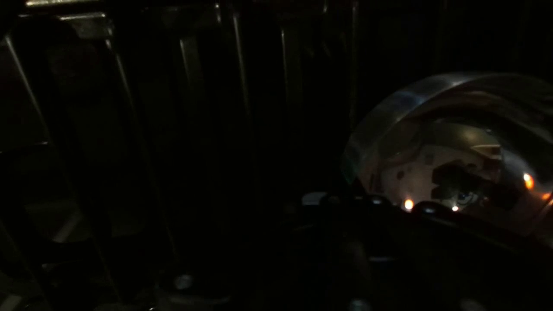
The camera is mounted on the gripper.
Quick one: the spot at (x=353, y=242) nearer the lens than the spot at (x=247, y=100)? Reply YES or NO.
YES
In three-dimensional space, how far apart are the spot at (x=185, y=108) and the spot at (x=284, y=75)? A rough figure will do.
7 cm
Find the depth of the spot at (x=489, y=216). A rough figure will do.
19 cm
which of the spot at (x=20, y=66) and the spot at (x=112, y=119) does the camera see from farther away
the spot at (x=112, y=119)
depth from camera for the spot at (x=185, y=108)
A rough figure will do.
21 cm
